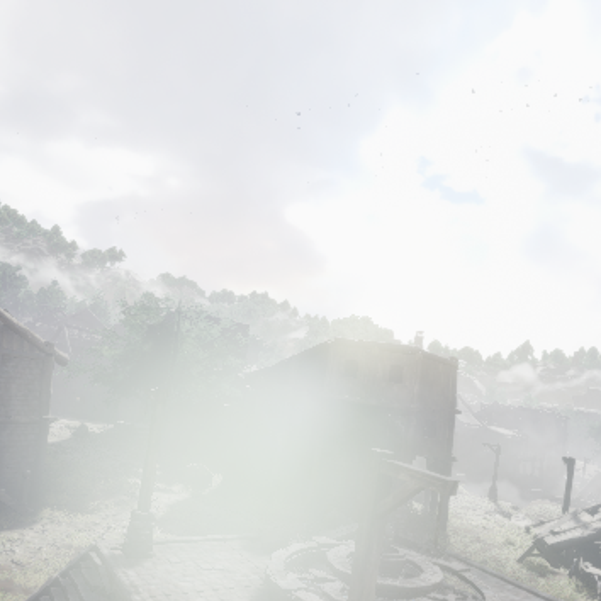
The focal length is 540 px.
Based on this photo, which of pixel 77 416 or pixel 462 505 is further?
pixel 77 416

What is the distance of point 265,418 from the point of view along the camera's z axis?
32.9 meters

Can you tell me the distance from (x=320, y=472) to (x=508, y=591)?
14632 mm

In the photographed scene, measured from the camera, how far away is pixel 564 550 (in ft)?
83.1

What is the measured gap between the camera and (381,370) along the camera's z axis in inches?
1096

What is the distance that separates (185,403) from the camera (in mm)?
43749

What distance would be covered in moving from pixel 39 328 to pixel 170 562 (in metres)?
65.5

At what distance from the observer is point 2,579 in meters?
15.9

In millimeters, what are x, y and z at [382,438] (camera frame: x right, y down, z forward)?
(4642, 7928, 29160)

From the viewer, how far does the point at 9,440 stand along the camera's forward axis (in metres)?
23.8

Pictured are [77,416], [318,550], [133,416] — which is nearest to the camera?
[318,550]

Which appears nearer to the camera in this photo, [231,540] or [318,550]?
[318,550]

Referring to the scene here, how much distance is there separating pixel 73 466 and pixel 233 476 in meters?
8.44

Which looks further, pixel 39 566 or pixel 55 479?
pixel 55 479

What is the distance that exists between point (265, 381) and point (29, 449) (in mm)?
14657

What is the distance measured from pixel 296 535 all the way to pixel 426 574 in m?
5.63

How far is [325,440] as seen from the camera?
29257mm

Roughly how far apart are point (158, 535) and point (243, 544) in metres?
5.75

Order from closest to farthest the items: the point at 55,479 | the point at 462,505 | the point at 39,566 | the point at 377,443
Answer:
1. the point at 39,566
2. the point at 55,479
3. the point at 377,443
4. the point at 462,505

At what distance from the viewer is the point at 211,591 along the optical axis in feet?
43.2

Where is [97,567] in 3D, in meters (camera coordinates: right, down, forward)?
(-5.51, 7.44, 14.41)

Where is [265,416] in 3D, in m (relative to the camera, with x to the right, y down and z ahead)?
(-2.04, 7.46, 32.89)

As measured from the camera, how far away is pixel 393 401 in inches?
1080
